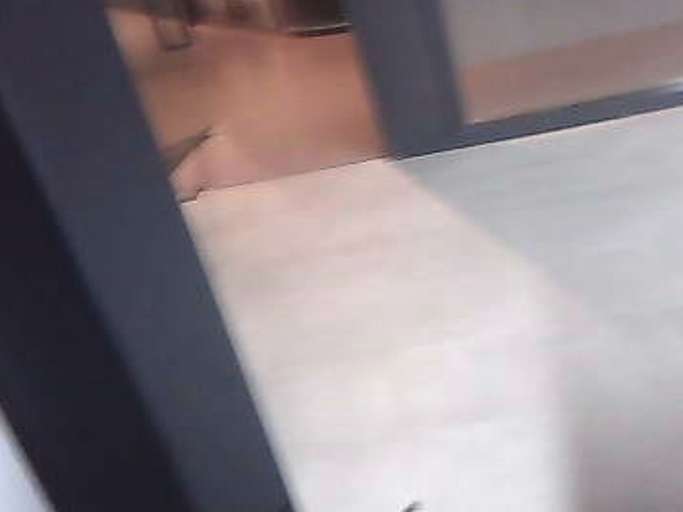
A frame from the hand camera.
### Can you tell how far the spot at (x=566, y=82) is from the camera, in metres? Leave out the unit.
2.88

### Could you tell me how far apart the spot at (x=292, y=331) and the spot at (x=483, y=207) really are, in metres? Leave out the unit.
0.71

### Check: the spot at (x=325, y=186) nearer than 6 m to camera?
Yes.

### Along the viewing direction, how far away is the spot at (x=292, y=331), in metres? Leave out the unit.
2.18

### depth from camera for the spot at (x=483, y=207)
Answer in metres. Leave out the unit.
2.53

